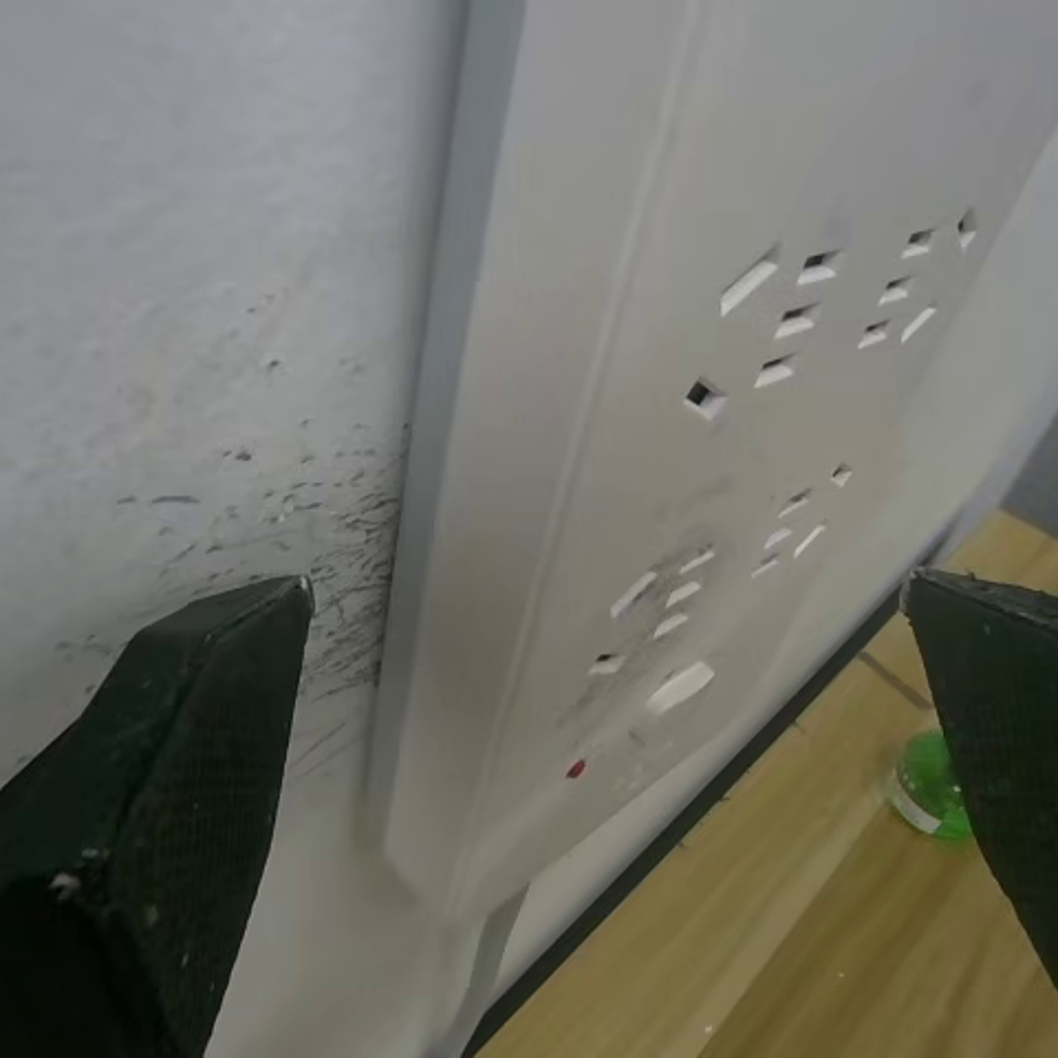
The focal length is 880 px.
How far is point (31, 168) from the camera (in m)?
0.064
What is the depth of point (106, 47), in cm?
6.3
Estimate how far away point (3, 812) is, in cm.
6.1
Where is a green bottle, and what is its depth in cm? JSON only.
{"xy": [924, 792], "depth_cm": 39.3}
